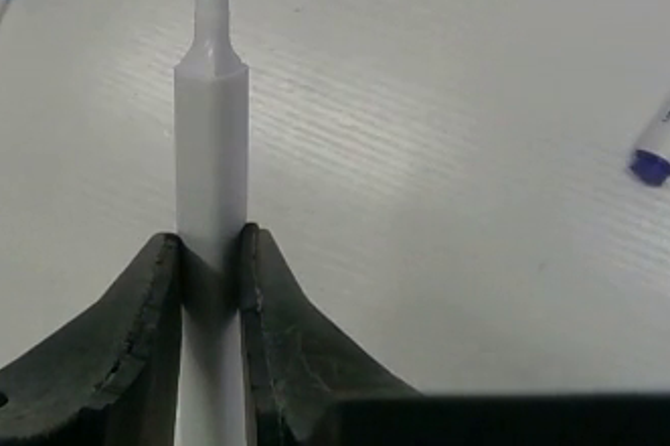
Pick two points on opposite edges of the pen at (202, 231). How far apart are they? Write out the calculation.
Physical span ≈ 1.0 cm
Edges: (179, 231), (239, 231)
Span in the image = 239 - 179 = 60 px
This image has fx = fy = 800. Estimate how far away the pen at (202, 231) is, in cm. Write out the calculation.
Depth = focal length * physical span / span in the image = 800 * 1.0 / 60 = 13.3 cm
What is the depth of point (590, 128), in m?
0.244
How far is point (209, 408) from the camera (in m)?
0.147
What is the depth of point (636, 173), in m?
0.237
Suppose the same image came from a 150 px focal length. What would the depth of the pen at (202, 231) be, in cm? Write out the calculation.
Depth = focal length * physical span / span in the image = 150 * 1.0 / 60 = 2.5 cm
